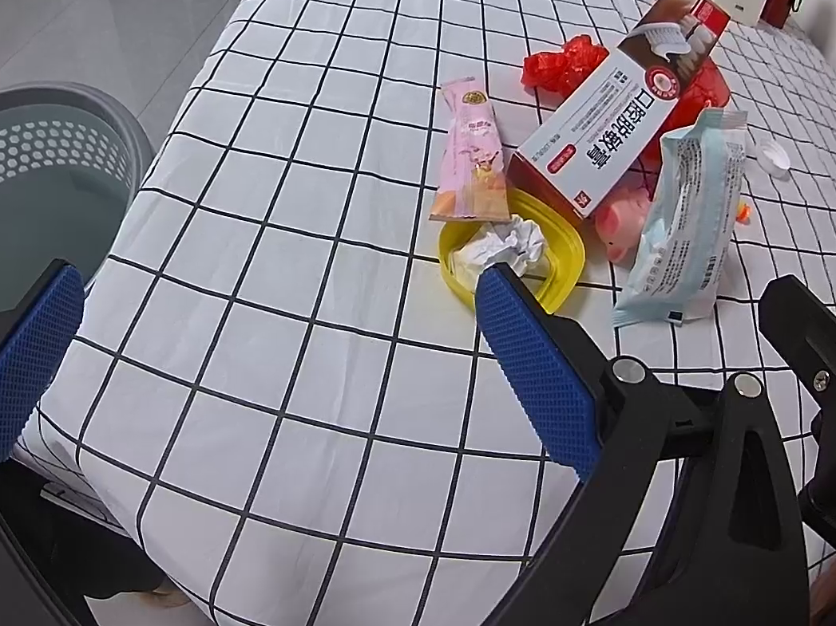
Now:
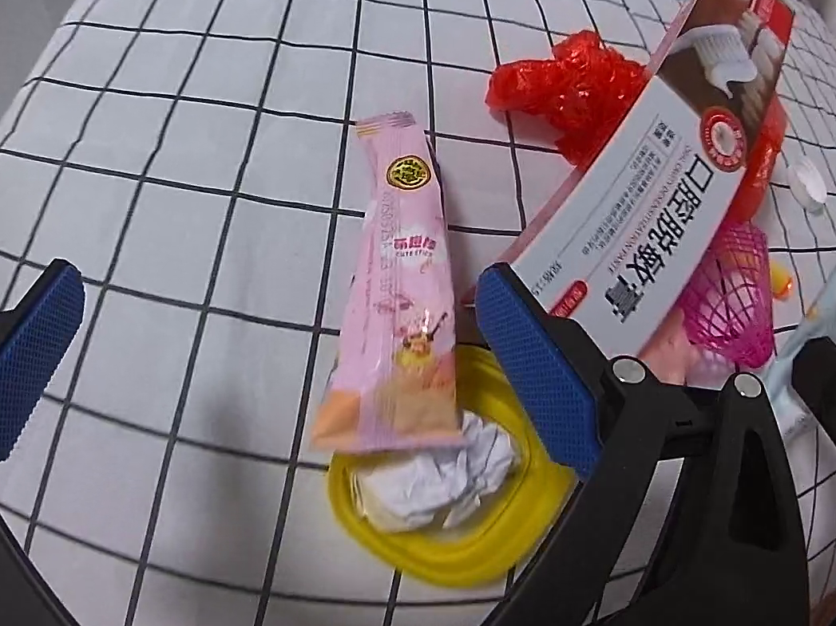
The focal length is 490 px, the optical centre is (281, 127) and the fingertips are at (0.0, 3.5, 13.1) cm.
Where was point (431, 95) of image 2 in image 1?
[487, 77]
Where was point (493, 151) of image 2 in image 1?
[526, 110]
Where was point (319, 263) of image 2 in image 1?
[421, 154]
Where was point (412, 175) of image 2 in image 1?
[476, 99]
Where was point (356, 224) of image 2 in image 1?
[444, 134]
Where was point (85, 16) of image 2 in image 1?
[252, 16]
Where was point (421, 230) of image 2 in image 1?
[482, 119]
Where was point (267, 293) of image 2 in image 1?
[391, 168]
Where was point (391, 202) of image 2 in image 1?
[465, 110]
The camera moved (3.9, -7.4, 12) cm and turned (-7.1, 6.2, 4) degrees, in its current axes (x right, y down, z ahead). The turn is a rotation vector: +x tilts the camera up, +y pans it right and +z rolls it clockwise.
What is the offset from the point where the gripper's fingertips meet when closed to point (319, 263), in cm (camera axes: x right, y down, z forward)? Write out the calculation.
In image 1: (421, 154)
Lens distortion: small
Without the rotation = (421, 154) rotated by (7.1, -6.2, -4) degrees = (365, 85)
Parallax in y = 85 - 263 = -178 px
Pixels from centre = 85 - 127 = -42 px
Depth = (focal length * move down - pixels from centre * move ahead) / parallax = (490 * (-7.4) - (-42) * 12) / (-178) = (-3626 - (-504)) / (-178) = -3122 / (-178) = 17.5 cm
Right of the camera = (x - centre x) * depth / focal length = (319 - 281) * 17.5 / 490 = 1.4 cm
Down from the camera = (y - centre y) * depth / focal length = (263 - 127) * 17.5 / 490 = 4.9 cm
Offset = (right, down, depth) - fingertips = (1.4, 4.9, 17.5) - (0.0, 3.5, 13.1) = (1.4, 1.4, 4.4) cm
Would the fingertips close on that exact spot? no
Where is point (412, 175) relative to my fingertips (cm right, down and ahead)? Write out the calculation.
In image 1: (476, 99)
Lens distortion: small
Without the rotation = (476, 99) rotated by (7.1, -6.2, -4) degrees = (415, 28)
Parallax in y = 28 - 175 = -147 px
Pixels from centre = 28 - 127 = -99 px
Depth = (focal length * move down - pixels from centre * move ahead) / parallax = (490 * (-7.4) - (-99) * 12) / (-147) = (-3626 - (-1188)) / (-147) = -2438 / (-147) = 16.6 cm
Right of the camera ~ 4.6 cm
Down from the camera ~ 1.7 cm
Offset = (right, down, depth) - fingertips = (4.6, 1.7, 16.6) - (0.0, 3.5, 13.1) = (4.6, -1.8, 3.5) cm
Would the fingertips close on that exact spot? no
